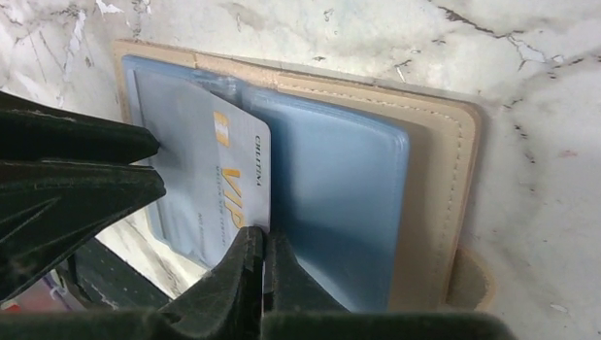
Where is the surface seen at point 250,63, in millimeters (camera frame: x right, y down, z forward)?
(-17, -35, 138)

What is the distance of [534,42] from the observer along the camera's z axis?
8.7 centimetres

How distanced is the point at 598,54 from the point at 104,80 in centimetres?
19.9

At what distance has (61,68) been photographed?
0.231m

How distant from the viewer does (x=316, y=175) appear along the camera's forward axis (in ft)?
0.423

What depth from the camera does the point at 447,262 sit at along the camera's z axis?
0.381 feet

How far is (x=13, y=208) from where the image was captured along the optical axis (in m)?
0.138

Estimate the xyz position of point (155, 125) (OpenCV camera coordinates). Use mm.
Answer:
(-62, -19, 177)

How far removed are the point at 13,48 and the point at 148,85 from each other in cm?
16.1

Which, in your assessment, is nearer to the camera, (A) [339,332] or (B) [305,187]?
(A) [339,332]

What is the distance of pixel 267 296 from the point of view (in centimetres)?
8.7

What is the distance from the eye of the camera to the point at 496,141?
100 mm

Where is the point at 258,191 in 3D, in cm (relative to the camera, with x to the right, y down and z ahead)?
(-1.4, 0.7, 14.2)

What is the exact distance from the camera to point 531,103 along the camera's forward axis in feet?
0.303

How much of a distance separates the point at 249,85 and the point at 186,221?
0.080 meters

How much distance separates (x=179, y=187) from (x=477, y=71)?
0.129 m

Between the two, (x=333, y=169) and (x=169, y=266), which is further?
(x=169, y=266)

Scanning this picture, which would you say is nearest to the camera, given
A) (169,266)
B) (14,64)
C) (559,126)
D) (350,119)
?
(559,126)

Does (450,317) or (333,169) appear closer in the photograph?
(450,317)

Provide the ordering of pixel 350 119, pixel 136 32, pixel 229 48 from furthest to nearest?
1. pixel 136 32
2. pixel 229 48
3. pixel 350 119

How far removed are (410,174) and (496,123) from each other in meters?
0.024

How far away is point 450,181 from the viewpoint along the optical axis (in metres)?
0.107

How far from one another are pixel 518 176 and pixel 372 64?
0.045 metres
